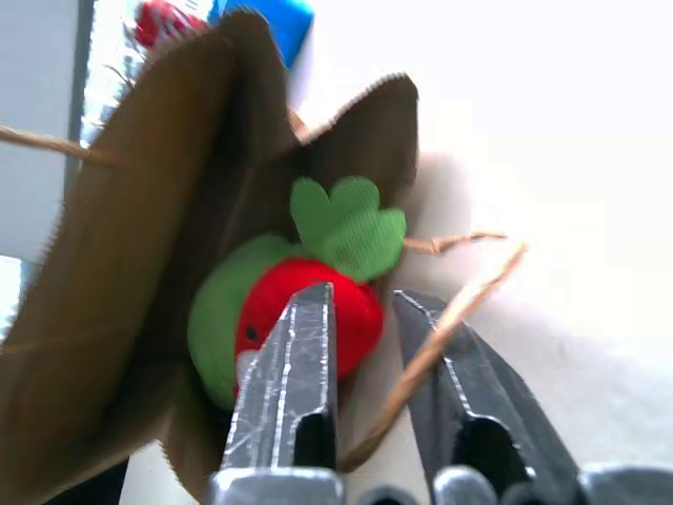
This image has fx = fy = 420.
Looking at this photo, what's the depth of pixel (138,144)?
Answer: ~13.2 cm.
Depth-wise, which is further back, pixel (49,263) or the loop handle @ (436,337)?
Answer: Pixel (49,263).
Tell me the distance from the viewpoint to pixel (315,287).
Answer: ~9.0 cm.
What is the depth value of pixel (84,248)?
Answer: ~13.3 cm.
